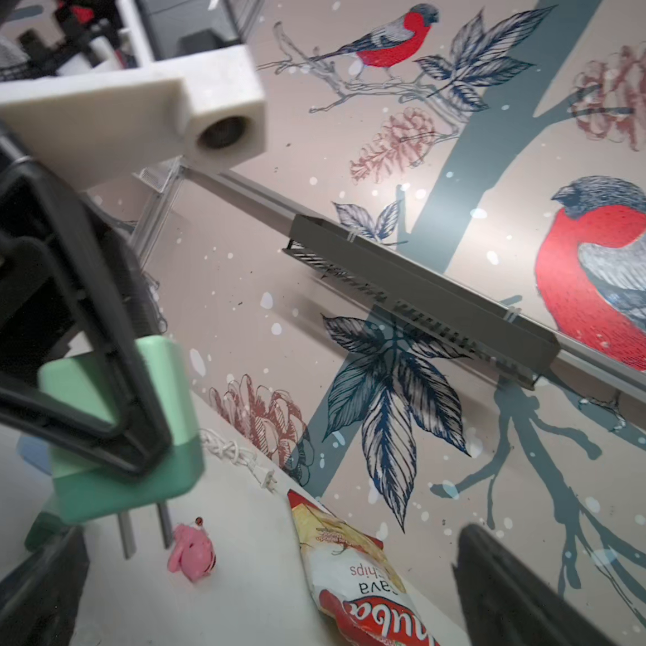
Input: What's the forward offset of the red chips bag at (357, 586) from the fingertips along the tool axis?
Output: The along-axis distance from the fingertips to the red chips bag works out to 195 mm.
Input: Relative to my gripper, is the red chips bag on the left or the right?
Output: In this image, the red chips bag sits on the gripper's right.
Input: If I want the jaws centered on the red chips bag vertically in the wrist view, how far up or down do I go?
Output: The end-effector-frame vertical offset from the gripper line to the red chips bag comes out to 351 mm down.
